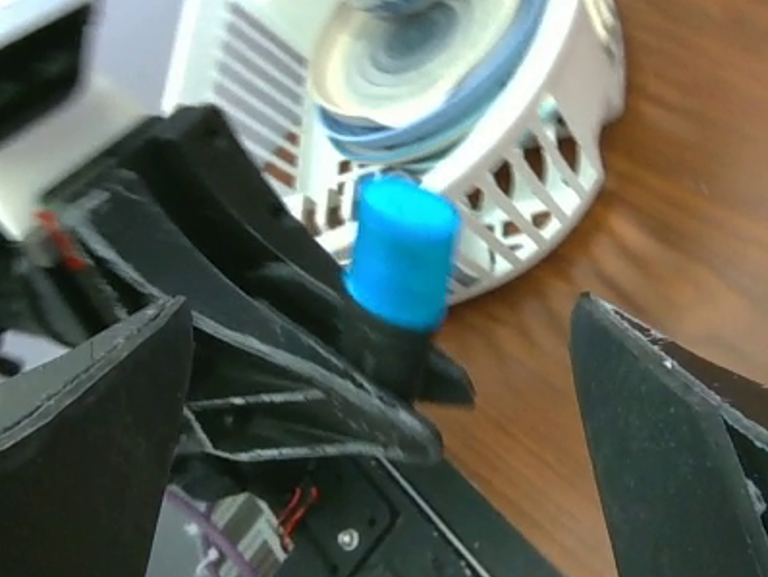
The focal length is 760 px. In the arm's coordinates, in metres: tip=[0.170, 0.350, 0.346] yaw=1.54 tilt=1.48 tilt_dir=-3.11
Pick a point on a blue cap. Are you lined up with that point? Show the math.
Blue cap: at (400, 273)
Going straight down, the gripper lands at: (754, 559)
Error right in the picture: about -0.012 m
Error up in the picture: about 0.025 m
Picture right, in the arm's axes = (cos(yaw), sin(yaw)) = (cos(1.54), sin(1.54)) = (0.031, 1.000)
Picture up, in the arm's axes = (-sin(yaw), cos(yaw)) = (-1.000, 0.031)
Move = error right * picture right + error up * picture up = -0.012 * (0.031, 1.000) + 0.025 * (-1.000, 0.031) = (-0.025, -0.011) m
New position = tip + move = (0.170, 0.350) + (-0.025, -0.011) = (0.145, 0.339) m
Length of the move = sqrt((-0.025)^2 + (-0.011)^2) = 0.027 m
Lined up (within 0.02 m)? 0.027 >= 0.02, so no
